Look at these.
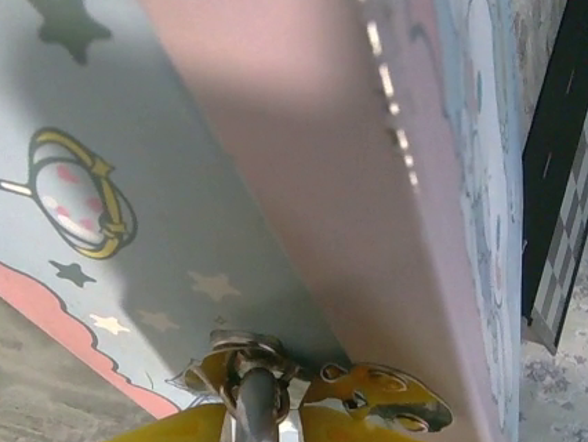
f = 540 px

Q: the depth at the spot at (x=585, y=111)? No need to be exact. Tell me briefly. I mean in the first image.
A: 0.48 metres, roughly.
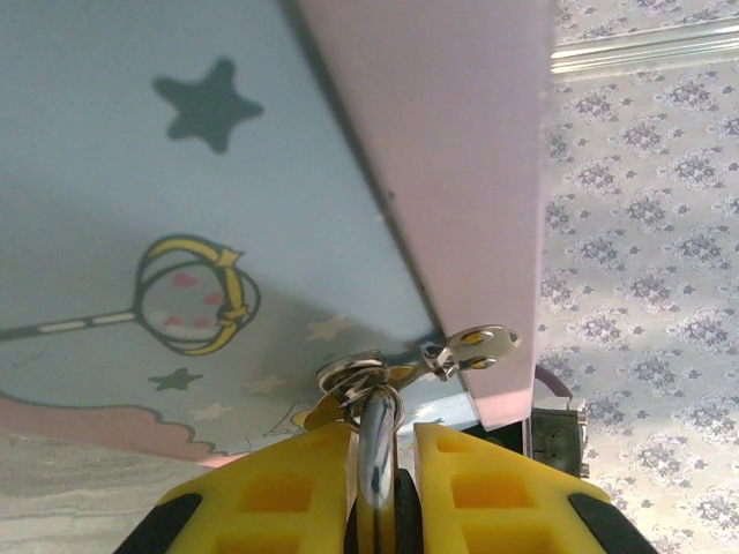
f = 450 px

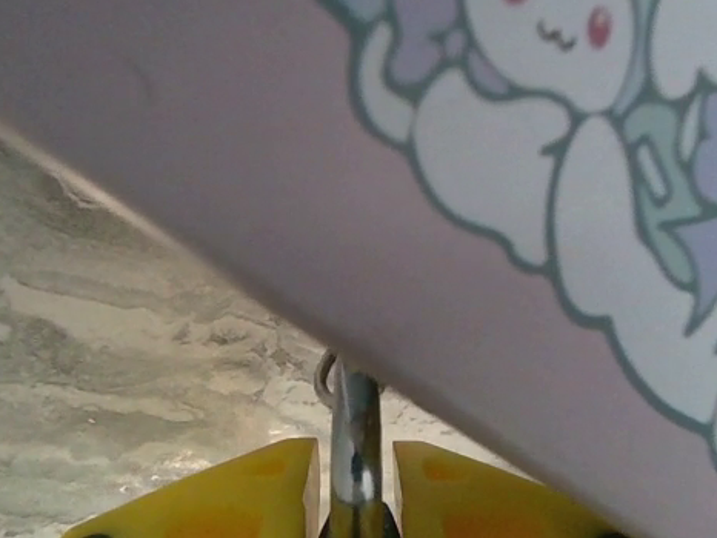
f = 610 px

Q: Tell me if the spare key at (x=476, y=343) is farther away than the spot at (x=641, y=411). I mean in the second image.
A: no
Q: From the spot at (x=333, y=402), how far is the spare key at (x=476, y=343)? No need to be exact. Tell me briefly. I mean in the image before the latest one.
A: Approximately 0.03 metres.
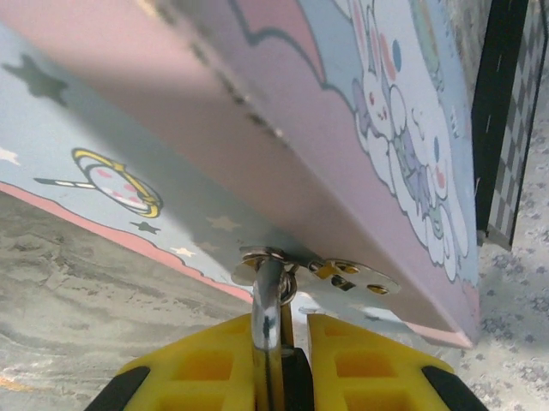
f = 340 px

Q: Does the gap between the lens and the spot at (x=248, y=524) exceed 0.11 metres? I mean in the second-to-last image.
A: no
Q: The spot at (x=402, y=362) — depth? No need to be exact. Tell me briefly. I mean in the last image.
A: Around 0.06 metres.
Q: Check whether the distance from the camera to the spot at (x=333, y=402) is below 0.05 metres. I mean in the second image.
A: no
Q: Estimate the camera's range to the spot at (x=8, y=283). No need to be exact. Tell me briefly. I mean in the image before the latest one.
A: That's 0.09 metres.
